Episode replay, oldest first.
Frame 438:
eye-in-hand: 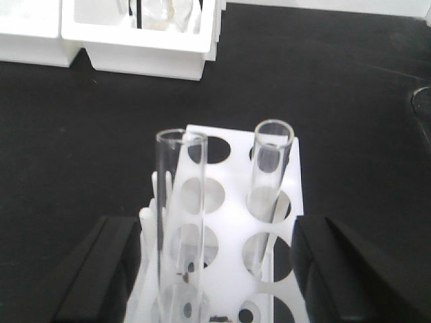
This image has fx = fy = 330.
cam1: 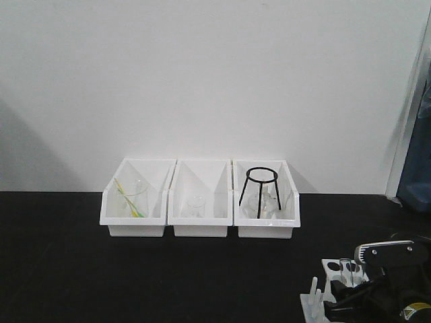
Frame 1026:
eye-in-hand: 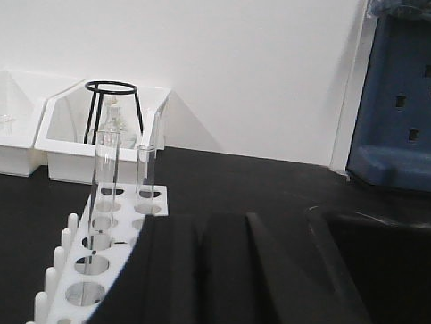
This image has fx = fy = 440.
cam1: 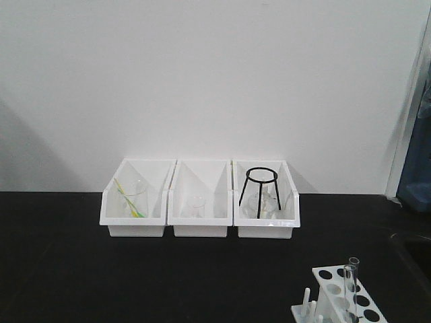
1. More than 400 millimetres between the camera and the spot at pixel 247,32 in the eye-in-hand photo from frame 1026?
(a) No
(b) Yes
(b) Yes
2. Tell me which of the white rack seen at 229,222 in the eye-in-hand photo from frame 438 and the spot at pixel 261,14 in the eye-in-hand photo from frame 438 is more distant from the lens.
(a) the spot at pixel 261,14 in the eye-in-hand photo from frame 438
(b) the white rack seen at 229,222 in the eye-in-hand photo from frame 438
(a) the spot at pixel 261,14 in the eye-in-hand photo from frame 438
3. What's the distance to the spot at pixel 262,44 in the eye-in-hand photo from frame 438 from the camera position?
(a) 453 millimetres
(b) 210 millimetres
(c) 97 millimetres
(a) 453 millimetres
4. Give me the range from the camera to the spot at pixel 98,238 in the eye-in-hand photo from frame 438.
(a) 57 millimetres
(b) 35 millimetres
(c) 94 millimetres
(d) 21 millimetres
(c) 94 millimetres
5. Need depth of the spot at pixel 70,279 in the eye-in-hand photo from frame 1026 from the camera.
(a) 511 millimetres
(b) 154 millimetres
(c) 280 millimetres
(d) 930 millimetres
(c) 280 millimetres
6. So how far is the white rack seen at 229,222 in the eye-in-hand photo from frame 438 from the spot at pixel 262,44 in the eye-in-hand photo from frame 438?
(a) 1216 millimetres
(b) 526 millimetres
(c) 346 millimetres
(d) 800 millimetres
(c) 346 millimetres
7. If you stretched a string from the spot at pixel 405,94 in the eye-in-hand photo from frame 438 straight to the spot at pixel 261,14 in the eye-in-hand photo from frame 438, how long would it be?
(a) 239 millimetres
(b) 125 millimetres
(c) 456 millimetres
(a) 239 millimetres
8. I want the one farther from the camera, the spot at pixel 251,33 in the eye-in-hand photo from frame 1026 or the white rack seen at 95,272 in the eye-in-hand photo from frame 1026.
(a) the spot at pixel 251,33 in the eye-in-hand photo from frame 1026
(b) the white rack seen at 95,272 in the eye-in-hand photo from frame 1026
(a) the spot at pixel 251,33 in the eye-in-hand photo from frame 1026
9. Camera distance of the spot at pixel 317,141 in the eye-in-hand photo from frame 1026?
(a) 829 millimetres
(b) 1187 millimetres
(a) 829 millimetres
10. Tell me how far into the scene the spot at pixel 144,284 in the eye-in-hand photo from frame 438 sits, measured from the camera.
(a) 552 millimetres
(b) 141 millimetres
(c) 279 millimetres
(b) 141 millimetres
